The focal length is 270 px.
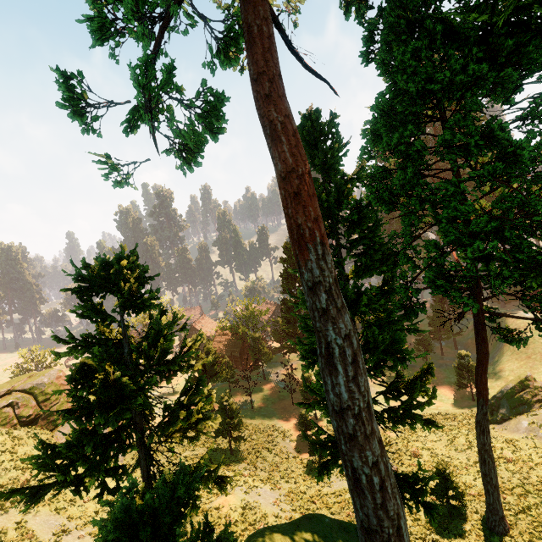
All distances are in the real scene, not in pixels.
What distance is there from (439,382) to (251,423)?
2682 centimetres

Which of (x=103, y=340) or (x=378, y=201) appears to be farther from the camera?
(x=103, y=340)

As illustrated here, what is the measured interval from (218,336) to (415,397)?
165ft

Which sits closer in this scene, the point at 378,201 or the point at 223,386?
the point at 378,201

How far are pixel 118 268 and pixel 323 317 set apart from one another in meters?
9.91

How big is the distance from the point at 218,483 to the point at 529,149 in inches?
773

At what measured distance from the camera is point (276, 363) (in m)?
55.1

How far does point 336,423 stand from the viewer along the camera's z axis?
7.84 meters

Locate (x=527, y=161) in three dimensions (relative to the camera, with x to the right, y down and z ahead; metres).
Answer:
(9.69, -4.15, 10.25)

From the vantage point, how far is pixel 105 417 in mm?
11516

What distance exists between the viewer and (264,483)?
22.6 meters

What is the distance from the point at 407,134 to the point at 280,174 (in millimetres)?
7864

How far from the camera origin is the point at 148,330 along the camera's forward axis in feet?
51.6

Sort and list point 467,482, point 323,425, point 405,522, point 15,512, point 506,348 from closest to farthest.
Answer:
point 405,522 < point 15,512 < point 467,482 < point 323,425 < point 506,348

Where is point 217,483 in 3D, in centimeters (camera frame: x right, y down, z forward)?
(-264, 1046, 1331)

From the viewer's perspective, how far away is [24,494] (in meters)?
10.7

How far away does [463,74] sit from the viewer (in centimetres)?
1170

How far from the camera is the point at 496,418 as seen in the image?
82.5 feet

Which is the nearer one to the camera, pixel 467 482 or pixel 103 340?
pixel 103 340

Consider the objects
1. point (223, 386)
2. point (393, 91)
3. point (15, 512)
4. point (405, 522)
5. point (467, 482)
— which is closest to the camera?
point (405, 522)

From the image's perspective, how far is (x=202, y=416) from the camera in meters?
17.2

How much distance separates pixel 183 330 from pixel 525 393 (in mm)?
30342

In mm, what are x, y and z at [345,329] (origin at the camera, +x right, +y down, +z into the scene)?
(2174, 1707, 7859)
